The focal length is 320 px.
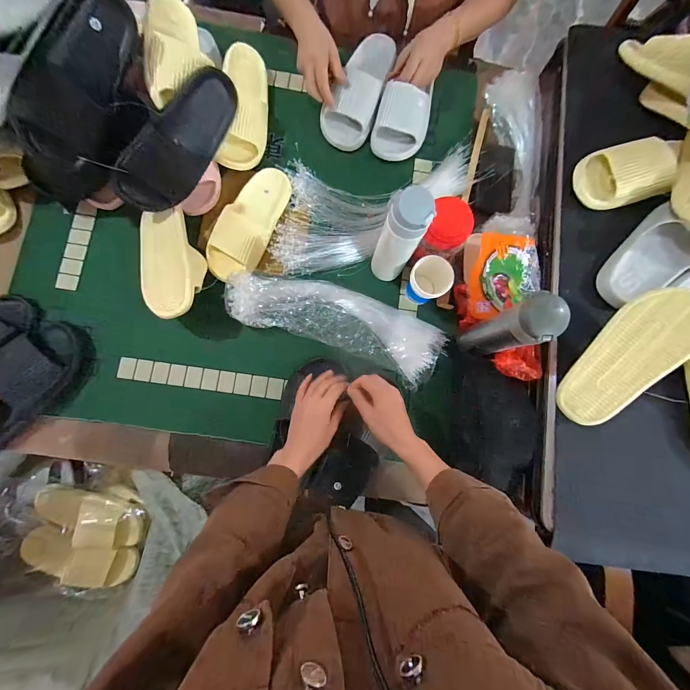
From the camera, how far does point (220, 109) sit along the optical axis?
1.864 feet

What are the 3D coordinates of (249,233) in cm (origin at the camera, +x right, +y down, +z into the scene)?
(-18.6, -21.8, 63.1)

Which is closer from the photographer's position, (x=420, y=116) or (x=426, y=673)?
(x=426, y=673)

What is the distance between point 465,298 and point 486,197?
255 mm

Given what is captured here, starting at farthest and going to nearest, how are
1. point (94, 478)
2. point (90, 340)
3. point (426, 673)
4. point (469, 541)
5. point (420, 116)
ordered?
point (94, 478) → point (420, 116) → point (90, 340) → point (469, 541) → point (426, 673)

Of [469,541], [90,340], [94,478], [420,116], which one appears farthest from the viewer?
[94,478]

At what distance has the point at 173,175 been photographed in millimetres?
580

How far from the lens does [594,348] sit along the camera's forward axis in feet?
1.71

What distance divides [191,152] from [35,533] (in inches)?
36.04

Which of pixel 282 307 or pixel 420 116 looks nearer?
pixel 282 307

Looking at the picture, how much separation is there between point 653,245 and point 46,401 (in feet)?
3.70

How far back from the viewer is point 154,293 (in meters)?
0.56

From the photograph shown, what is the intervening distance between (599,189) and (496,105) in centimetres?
31.4

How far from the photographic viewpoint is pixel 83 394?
58.8 centimetres

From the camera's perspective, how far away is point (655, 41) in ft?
1.78

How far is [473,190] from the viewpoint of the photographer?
27.84 inches

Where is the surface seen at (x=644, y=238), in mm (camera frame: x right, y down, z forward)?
(543, -194, 587)

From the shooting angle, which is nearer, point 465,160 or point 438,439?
point 438,439

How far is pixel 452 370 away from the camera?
0.61 metres

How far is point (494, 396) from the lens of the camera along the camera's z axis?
1.873 feet

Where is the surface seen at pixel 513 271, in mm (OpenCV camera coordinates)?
(301, -131, 577)

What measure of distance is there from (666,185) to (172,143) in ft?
2.76

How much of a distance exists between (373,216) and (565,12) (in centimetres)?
230.0
